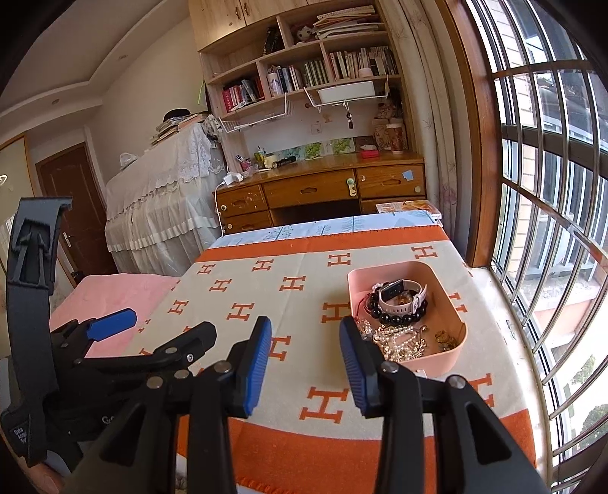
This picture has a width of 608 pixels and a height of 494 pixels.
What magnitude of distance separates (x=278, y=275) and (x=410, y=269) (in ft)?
0.84

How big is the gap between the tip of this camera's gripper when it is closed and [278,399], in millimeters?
171

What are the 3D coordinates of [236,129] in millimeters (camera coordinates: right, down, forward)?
(-439, -848, 1273)

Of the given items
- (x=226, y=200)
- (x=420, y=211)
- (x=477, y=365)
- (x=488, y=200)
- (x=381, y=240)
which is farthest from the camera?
(x=226, y=200)

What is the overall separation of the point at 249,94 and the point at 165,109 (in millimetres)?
882

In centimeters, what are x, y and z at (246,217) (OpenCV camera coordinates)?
(-34.7, -25.9, 132.4)

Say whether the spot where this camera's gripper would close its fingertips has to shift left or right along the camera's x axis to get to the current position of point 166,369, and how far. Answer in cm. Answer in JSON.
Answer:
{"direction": "left", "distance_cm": 7.1}

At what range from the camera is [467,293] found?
297 mm

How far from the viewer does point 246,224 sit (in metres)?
1.35

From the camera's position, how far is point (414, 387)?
6.3 centimetres

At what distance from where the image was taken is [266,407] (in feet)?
0.76

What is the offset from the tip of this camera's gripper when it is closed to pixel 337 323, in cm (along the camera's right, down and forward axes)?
(4.6, 5.2, 19.9)

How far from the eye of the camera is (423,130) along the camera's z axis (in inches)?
31.97

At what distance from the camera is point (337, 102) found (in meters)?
1.03

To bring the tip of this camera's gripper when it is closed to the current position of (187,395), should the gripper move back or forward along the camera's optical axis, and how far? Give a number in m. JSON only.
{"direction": "back", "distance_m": 0.065}

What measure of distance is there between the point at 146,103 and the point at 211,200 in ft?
4.63

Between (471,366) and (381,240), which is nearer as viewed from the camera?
(471,366)

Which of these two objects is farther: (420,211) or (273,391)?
(420,211)

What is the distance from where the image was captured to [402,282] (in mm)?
319

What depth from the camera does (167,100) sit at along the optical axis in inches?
54.17

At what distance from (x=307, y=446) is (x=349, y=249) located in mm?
389

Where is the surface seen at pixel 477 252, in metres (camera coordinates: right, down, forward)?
(0.726, -0.041, 0.781)

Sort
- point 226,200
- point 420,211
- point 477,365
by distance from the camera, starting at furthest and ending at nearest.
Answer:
1. point 226,200
2. point 420,211
3. point 477,365

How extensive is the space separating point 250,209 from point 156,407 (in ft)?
4.28

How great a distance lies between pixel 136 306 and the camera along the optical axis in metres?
0.75

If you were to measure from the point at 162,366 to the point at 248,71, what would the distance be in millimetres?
1660
